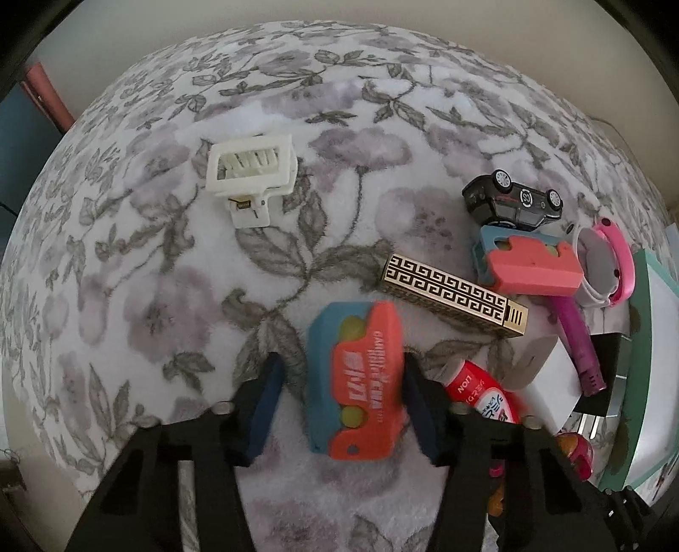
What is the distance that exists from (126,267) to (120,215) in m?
0.054

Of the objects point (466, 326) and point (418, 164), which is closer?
point (466, 326)

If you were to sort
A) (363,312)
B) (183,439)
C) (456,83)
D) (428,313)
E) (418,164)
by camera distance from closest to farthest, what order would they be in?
1. (183,439)
2. (363,312)
3. (428,313)
4. (418,164)
5. (456,83)

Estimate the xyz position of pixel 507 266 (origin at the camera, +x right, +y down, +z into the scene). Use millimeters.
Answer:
(85, -13, 110)

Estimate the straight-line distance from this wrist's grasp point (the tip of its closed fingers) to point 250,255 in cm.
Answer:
7.4

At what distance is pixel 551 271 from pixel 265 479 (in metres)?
0.188

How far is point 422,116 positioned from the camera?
0.168 metres

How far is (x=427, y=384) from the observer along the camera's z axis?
8.8 centimetres

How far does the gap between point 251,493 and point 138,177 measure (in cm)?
24.5

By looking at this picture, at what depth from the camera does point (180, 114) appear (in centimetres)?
18.2

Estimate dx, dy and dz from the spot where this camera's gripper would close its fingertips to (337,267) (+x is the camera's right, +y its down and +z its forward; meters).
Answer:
(0.000, -0.048, 0.006)

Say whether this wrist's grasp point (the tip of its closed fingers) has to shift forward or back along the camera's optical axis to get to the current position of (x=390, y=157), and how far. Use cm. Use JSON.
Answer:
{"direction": "forward", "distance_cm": 2.6}

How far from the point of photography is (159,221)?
0.479ft

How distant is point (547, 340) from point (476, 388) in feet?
0.178

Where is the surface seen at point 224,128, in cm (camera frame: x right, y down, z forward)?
(-8.8, -12.6, 15.9)

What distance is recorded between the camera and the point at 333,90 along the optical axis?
0.164 meters

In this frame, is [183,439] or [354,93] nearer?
[183,439]

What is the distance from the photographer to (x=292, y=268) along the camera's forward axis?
0.447 ft

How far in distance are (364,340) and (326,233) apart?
66 mm

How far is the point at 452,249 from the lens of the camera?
13.9 centimetres

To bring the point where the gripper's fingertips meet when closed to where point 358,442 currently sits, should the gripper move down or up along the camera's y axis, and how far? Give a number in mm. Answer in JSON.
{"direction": "down", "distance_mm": 27}

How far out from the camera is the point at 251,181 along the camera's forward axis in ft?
0.414

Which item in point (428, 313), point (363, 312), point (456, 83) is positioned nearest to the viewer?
point (363, 312)

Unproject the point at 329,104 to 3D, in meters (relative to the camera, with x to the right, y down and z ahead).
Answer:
(-0.007, -0.149, 0.169)

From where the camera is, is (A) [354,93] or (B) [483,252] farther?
(A) [354,93]

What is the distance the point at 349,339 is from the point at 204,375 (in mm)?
82

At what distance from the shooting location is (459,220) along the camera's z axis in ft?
0.472
